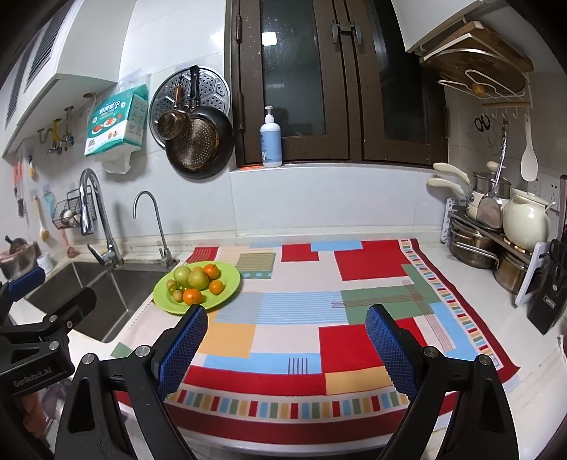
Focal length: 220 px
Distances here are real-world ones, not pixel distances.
Please estimate how far the spot at pixel x=262, y=287 lies from the spot at pixel x=321, y=66. -> Looks like 69.5 centimetres.
Using depth, how far is the spot at pixel x=468, y=293 from the spot at pixel x=106, y=289? -> About 114.9 centimetres.
How far are the spot at pixel x=470, y=279 and the spot at pixel x=409, y=99 from each other? -> I get 61.9 centimetres.
How far is the spot at pixel x=470, y=279 from me, looking through this camera? -> It's roughly 43.6 centimetres from the lens.
depth from camera for the spot at pixel x=237, y=78 -> The camera is 54.9 centimetres from the spot at pixel x=237, y=78.
Need depth of the spot at pixel x=262, y=287 from the camera. -> 49.9 centimetres.
am i right that the spot at pixel x=321, y=66 is further from camera than the spot at pixel x=468, y=293 -> Yes.
